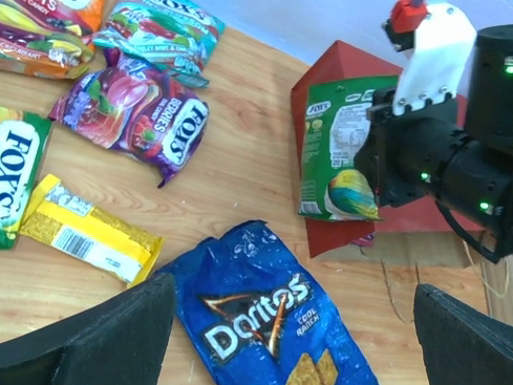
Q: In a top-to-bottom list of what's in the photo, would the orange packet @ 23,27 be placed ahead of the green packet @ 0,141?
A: yes
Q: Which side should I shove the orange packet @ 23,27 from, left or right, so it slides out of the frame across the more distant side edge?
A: left
